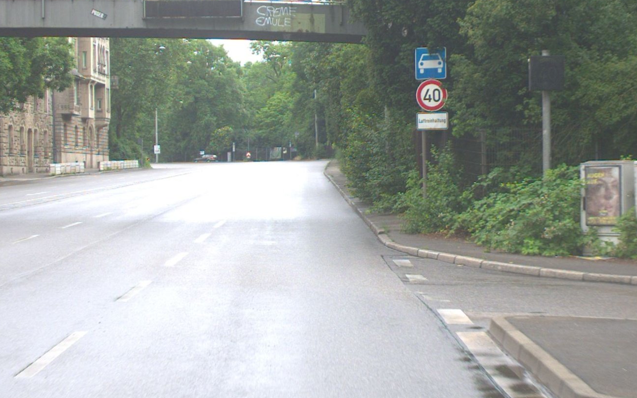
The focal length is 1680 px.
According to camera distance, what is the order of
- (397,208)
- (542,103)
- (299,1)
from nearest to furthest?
(542,103) → (397,208) → (299,1)

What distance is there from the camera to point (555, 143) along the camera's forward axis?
110 feet

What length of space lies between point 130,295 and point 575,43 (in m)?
13.4

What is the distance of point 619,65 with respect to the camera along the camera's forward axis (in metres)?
29.9

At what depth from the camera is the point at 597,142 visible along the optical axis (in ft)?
95.8

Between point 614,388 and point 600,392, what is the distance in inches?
11.1

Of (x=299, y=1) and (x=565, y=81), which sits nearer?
(x=565, y=81)

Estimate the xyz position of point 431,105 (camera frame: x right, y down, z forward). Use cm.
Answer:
(211, -172, 3115)

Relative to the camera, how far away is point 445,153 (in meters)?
34.3

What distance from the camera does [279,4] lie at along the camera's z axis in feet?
140

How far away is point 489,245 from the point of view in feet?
89.0

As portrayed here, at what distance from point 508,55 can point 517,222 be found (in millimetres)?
4534

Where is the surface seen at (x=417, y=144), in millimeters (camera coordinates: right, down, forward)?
(2281, -1240, 38538)

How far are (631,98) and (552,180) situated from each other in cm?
203

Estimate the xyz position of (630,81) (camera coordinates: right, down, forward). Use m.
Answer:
(5.33, -1.99, 28.55)

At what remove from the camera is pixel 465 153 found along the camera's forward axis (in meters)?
30.3

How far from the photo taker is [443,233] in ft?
98.7

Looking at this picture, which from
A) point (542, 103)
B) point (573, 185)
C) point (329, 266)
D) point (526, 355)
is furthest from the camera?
point (542, 103)

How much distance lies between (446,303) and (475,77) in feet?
43.9

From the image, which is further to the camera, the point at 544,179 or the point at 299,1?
the point at 299,1

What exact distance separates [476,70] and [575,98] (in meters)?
1.82

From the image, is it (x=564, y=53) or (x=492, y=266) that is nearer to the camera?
(x=492, y=266)

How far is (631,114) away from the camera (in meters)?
28.1
